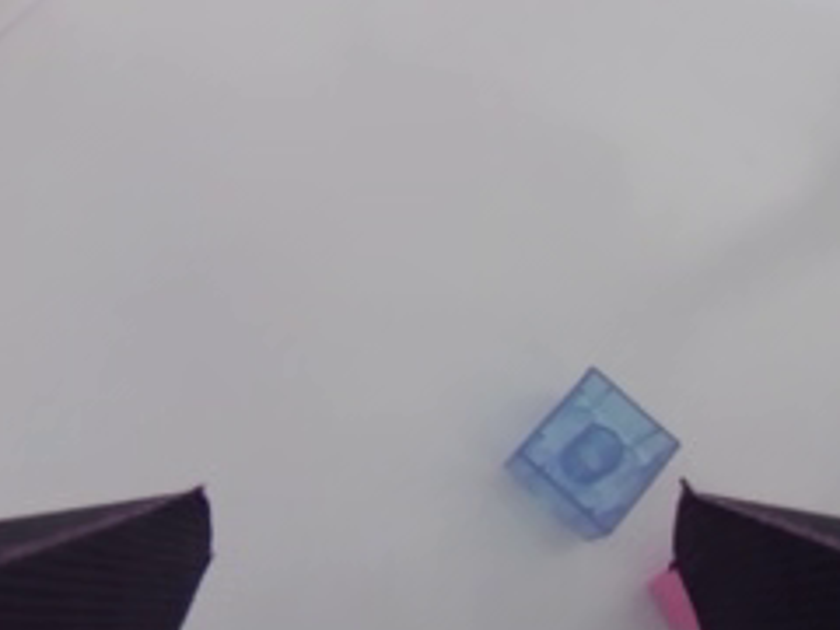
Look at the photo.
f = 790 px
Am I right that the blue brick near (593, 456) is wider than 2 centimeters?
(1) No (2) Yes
2
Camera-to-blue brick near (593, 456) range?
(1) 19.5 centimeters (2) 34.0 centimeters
1
